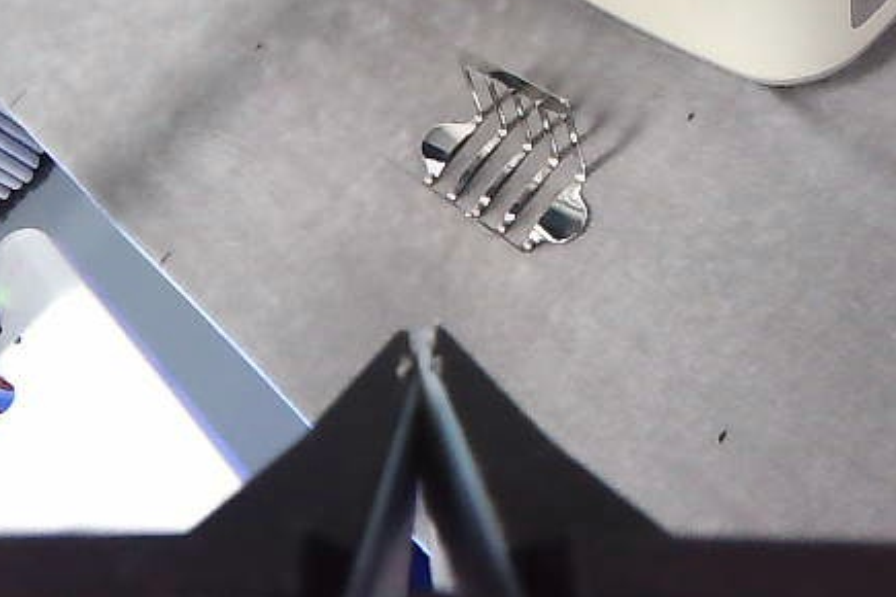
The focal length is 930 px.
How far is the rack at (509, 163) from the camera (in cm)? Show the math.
Real size ≈ 8.5 cm
Edges: (481, 224), (554, 95)
Apparent size = √((554 − 481)² + (224 − 95)²) = 148 px
Depth = focal length × real size / apparent size = 930 × 8.5 / 148 = 53.4 cm
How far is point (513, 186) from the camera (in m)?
0.51
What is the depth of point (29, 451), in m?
0.55
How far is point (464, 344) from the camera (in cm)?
48.1
